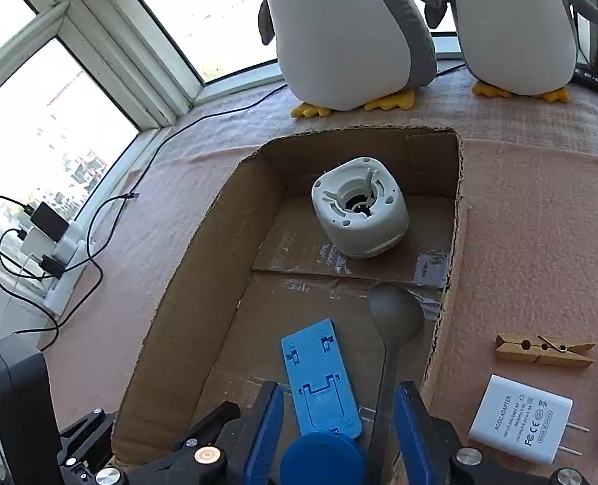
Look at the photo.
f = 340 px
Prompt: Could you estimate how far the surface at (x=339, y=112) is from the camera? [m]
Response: 0.379 metres.

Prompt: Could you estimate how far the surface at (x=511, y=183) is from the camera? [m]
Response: 0.222 metres.

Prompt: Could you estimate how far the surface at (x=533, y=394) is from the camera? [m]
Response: 0.122 metres.

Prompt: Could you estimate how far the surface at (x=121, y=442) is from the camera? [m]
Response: 0.171 metres.

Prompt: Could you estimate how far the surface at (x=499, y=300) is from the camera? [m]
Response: 0.177 metres.

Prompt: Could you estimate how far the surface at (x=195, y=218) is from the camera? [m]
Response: 0.373 metres.

